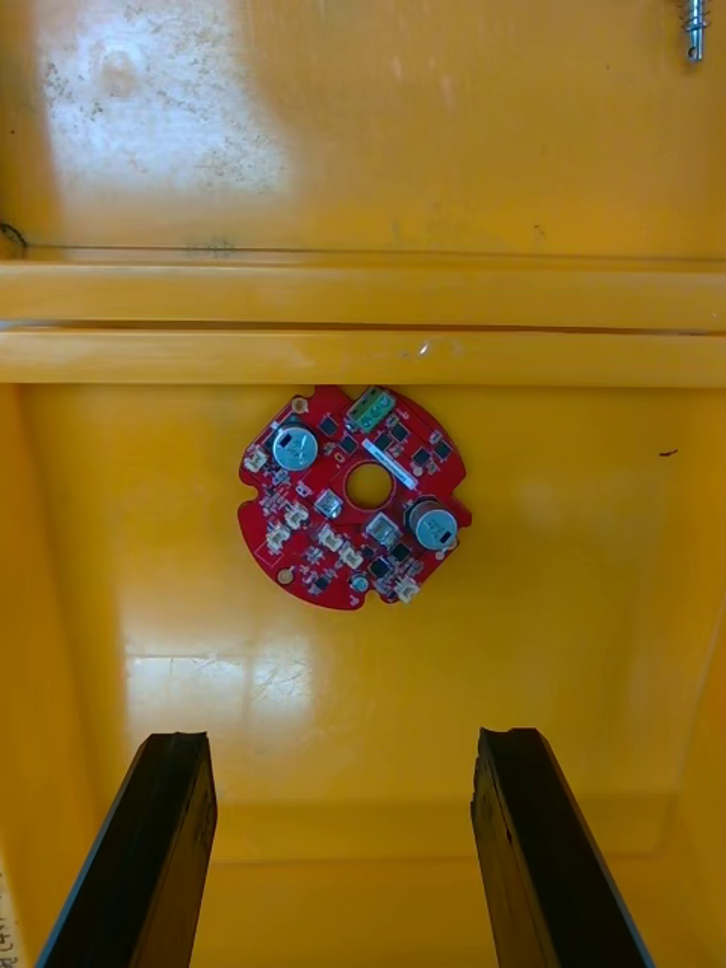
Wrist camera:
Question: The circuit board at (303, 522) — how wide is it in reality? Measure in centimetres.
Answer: 9.1cm

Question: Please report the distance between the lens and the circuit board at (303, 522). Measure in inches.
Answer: 9.3in

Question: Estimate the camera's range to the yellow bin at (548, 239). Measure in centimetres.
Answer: 21.7cm

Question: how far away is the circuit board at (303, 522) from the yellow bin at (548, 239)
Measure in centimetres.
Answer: 14.1cm

